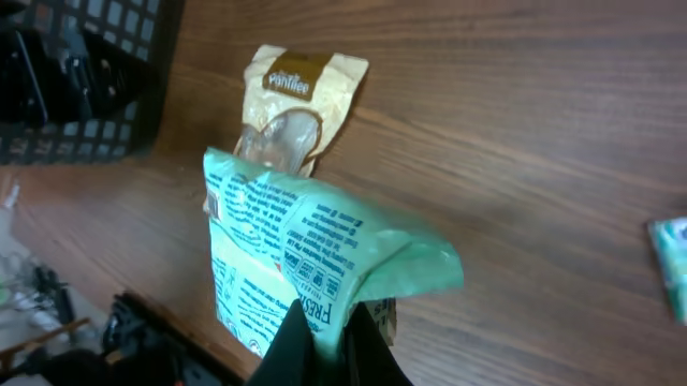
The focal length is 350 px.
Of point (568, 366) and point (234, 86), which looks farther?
point (234, 86)

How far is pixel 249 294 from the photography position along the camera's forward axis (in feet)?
0.364

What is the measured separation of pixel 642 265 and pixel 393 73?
0.273 meters

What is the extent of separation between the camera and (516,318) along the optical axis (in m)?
0.307

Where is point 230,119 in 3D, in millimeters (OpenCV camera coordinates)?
(-147, -96, 465)

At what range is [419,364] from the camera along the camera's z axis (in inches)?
13.58

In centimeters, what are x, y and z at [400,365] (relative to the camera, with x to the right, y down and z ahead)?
(6.2, 17.7, 35.3)

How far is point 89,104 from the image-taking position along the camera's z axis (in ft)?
0.866

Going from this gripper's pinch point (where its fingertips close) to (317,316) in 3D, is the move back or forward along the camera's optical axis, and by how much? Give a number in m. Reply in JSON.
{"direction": "back", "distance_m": 0.018}

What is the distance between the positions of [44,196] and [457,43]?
798mm

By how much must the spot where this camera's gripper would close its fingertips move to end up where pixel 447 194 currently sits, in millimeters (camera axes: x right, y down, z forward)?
(104, -32, 242)

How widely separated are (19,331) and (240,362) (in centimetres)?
315.6

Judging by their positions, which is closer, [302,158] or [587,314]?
[587,314]

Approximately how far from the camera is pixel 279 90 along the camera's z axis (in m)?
0.396

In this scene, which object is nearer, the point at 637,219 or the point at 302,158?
the point at 637,219

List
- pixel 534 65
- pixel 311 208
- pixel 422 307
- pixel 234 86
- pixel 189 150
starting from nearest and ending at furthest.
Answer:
1. pixel 311 208
2. pixel 534 65
3. pixel 422 307
4. pixel 234 86
5. pixel 189 150

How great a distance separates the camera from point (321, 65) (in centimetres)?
38.2

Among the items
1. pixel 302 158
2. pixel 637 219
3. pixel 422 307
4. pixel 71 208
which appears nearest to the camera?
pixel 637 219

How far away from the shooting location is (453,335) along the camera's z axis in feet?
1.085

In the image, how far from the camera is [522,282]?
30.6cm

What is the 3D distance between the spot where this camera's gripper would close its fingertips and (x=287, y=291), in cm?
1.7

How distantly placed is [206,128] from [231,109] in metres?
0.050

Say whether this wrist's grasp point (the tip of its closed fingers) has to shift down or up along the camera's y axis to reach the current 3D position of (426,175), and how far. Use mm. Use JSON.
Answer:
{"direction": "up", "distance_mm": 51}

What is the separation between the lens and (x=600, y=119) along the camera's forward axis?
0.283 metres

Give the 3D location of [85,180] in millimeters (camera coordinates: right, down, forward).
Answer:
(-458, -19, 620)

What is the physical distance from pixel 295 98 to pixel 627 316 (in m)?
0.362

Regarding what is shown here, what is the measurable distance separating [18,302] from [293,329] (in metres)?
3.672
